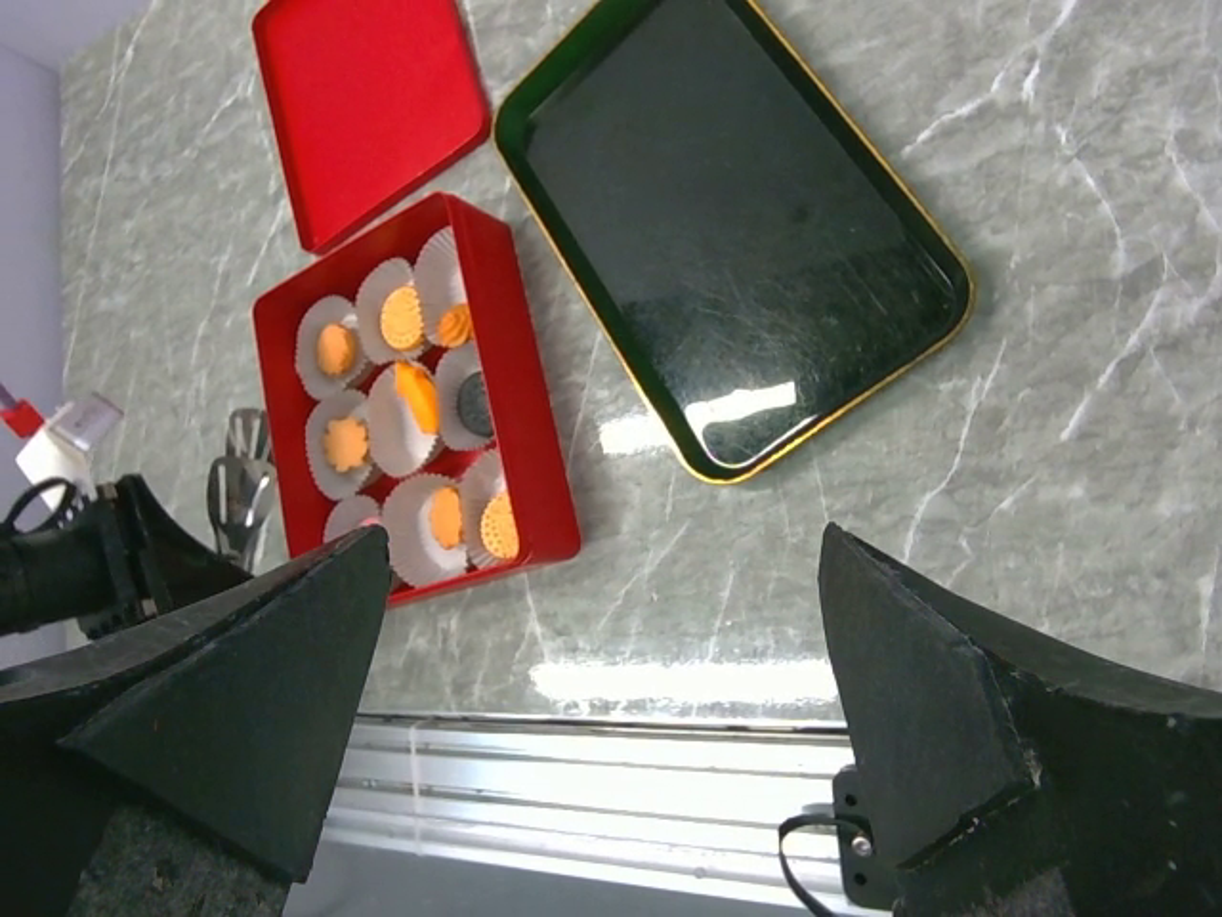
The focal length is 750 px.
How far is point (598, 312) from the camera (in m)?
0.48
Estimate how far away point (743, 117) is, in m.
0.45
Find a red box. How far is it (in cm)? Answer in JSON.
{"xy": [527, 444], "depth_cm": 46.7}
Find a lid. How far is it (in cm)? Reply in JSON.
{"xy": [371, 81], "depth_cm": 60.5}
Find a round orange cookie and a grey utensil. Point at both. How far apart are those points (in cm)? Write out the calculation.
Round orange cookie: pixel (447, 511), depth ≈ 51.9 cm
Grey utensil: pixel (249, 440), depth ≈ 64.9 cm
Gap in the image plane ≈ 21.0 cm
Depth gap = 64.9 − 51.9 = 13.0 cm
Distance = √(gap in the image plane² + depth gap²) = √(21.0² + 13.0²) = 24.7 cm
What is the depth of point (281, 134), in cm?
64.3
